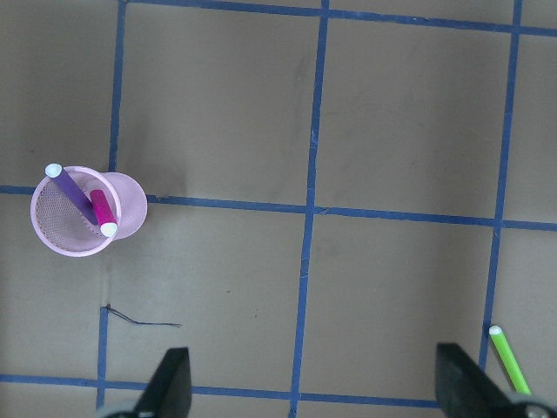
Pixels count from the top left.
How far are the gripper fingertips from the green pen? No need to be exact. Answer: around 0.44 meters
